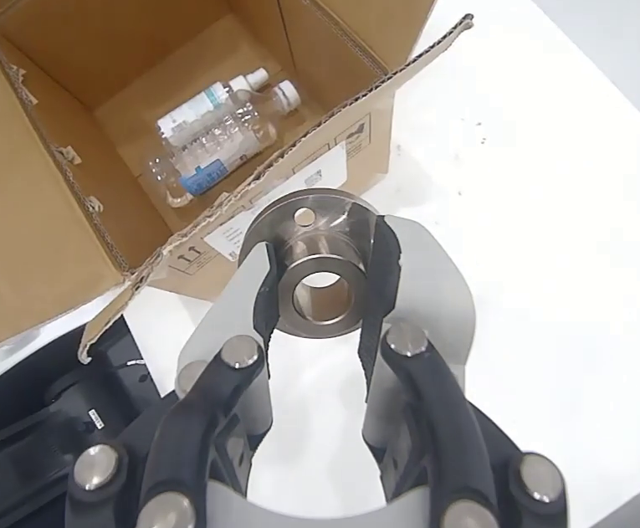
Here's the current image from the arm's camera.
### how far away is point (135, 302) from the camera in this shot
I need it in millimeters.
444 millimeters.

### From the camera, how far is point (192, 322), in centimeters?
43.4 centimeters.

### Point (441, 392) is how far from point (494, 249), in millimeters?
367 millimeters.

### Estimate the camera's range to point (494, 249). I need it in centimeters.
40.8 centimeters.

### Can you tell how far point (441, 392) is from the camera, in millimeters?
77 millimeters.

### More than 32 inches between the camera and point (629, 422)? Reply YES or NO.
NO.

